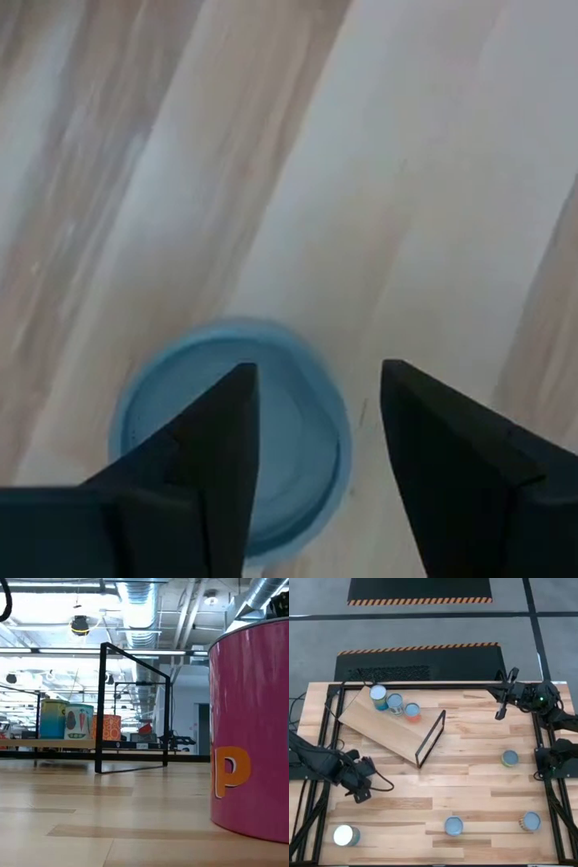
**How far off is the blue-topped can at (295,426) from whoever took this picture?**
About 177 mm.

**sideways and vertical correction to aim the gripper at the blue-topped can at (295,426)?**
2 mm left, then 47 mm down.

